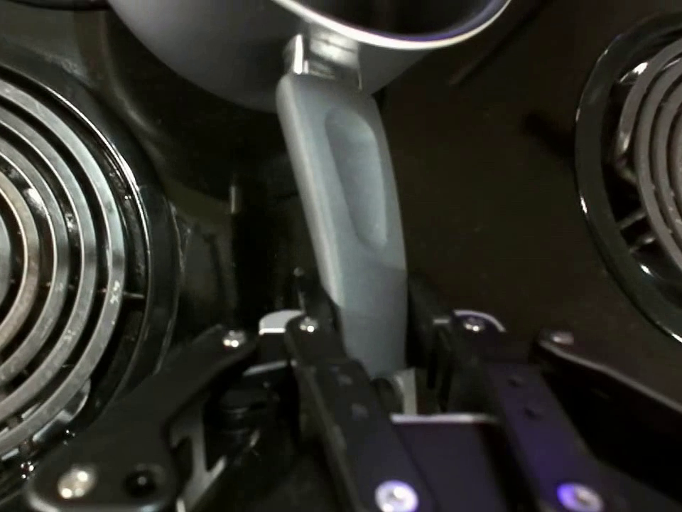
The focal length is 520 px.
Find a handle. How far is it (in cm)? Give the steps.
Location: (334, 136)
Opposite edges: (319, 76), (394, 370)
Apparent size = √((394 − 319)² + (370 − 76)²) = 303 px
Actual size ≈ 9.2 cm
Depth = focal length × actual size ÷ apparent size = 520 × 9.2 ÷ 303 = 15.8 cm
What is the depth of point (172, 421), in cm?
9.4
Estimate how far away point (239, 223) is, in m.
0.265
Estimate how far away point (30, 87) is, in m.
0.250
